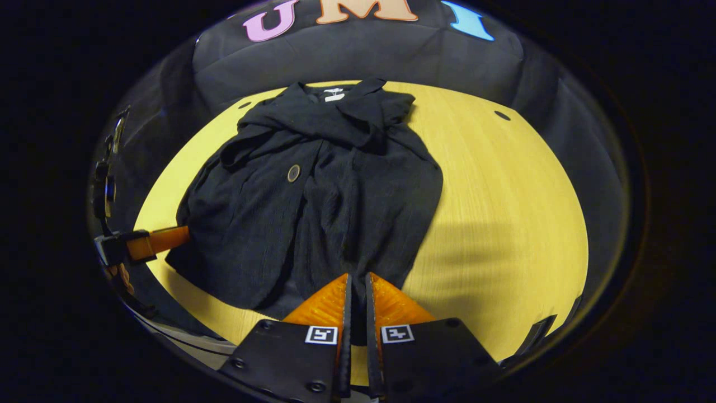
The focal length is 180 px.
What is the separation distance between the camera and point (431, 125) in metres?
0.276

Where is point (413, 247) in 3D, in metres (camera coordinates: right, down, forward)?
(0.054, 0.029, 0.162)

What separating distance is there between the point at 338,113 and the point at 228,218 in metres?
0.241

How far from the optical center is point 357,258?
0.162 meters

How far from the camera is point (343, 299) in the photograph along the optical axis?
10.7 cm

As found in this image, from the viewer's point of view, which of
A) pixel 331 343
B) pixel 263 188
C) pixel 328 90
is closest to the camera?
pixel 331 343

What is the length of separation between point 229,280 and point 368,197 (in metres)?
0.188

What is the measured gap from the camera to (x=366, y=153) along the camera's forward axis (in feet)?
0.746

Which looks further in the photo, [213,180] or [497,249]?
[213,180]

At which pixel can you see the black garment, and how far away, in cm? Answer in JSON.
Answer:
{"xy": [313, 196], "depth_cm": 19.4}

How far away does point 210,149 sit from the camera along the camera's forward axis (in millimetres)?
318

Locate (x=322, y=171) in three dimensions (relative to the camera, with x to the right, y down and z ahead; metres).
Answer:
(-0.039, -0.067, 0.221)

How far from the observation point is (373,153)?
0.749 feet

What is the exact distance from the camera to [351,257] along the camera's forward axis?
0.161 m

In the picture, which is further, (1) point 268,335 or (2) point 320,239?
(2) point 320,239

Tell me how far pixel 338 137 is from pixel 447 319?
26.3cm

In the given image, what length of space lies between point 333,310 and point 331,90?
55.8cm

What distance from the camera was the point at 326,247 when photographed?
0.167 m
